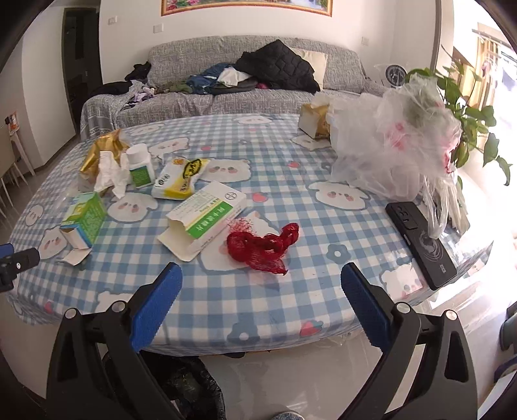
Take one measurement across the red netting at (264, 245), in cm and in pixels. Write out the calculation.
Actual span ≈ 6.6 cm
Endpoints: (227, 242), (287, 248)
Apparent span = √((287 - 227)² + (248 - 242)²) = 60 px
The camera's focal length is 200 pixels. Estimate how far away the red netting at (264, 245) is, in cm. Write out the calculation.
Distance = focal length · actual span / apparent span = 200 · 6.6 / 60 = 22.0 cm
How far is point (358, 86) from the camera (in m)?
1.446
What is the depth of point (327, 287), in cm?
19.8
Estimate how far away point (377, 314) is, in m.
0.065
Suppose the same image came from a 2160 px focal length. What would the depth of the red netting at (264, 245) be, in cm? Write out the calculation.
Distance = focal length · actual span / apparent span = 2160 · 6.6 / 60 = 237.6 cm
